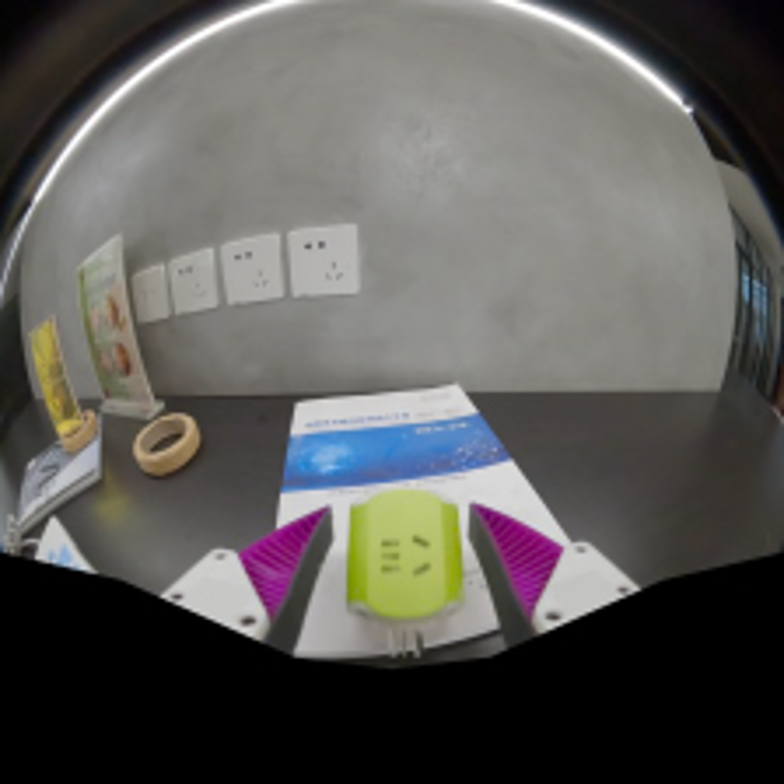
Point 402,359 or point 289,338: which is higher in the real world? point 289,338
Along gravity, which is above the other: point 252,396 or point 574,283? point 574,283
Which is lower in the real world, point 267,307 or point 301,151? point 267,307
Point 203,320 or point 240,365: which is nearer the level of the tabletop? point 240,365
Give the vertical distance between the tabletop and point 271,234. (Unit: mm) 233
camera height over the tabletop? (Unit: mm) 213
